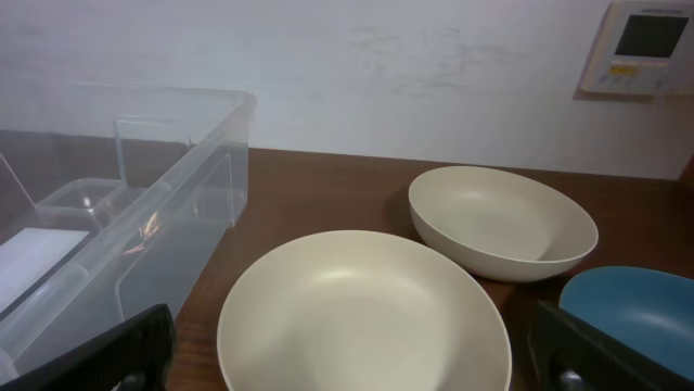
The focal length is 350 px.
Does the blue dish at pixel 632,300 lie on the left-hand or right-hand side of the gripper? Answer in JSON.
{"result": "right"}
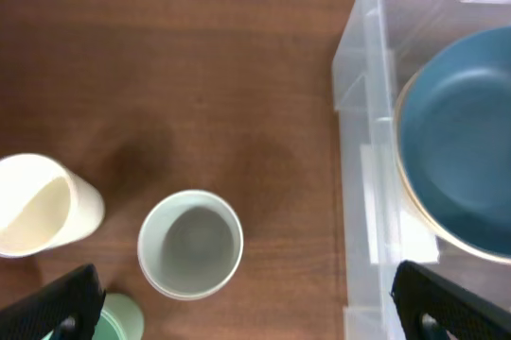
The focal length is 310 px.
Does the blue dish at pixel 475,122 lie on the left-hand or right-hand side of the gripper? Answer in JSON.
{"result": "right"}
